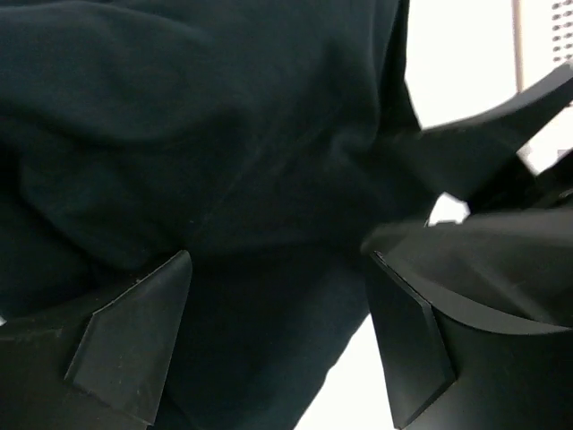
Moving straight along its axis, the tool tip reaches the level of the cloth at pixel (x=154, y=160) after 0.3 inches.
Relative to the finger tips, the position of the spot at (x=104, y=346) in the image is lower.
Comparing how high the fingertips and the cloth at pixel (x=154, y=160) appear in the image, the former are lower.
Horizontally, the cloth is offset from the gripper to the left.
